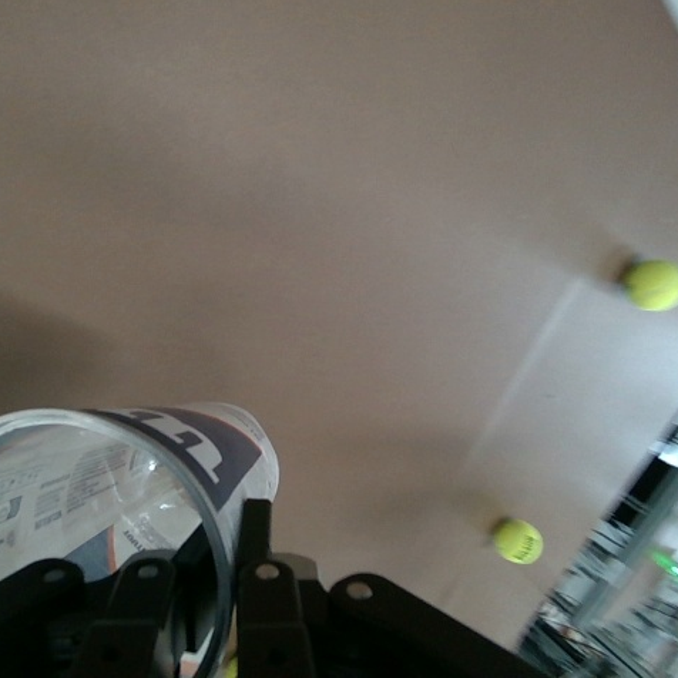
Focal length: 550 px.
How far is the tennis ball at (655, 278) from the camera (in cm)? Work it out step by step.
Actual size ≈ 6.7 cm
Edges: (655, 259), (655, 311)
Apparent size = 311 - 259 = 52 px
Distance from the camera = focal length * actual size / apparent size = 550 * 6.7 / 52 = 70.9 cm
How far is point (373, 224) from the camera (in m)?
0.446
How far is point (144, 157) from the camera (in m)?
0.323
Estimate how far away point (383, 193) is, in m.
0.436
